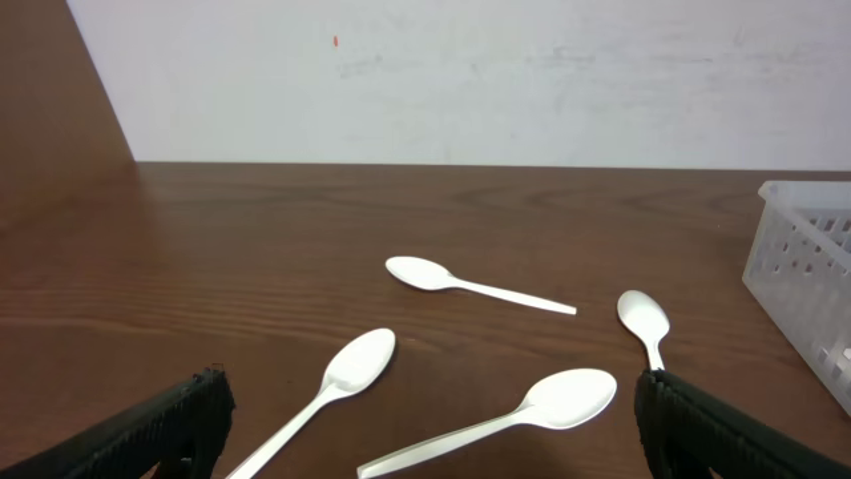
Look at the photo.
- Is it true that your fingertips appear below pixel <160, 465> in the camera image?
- no
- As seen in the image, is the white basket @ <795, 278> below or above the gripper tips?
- above
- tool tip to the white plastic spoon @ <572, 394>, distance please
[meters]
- 0.212 meters
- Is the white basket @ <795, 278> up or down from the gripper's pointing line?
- down
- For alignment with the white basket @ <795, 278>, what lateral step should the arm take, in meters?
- 0.261 meters right
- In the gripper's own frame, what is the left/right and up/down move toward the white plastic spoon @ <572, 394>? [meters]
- 0.092 meters right, then 0.137 meters down
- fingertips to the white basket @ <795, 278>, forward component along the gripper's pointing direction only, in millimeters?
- 190 millimeters
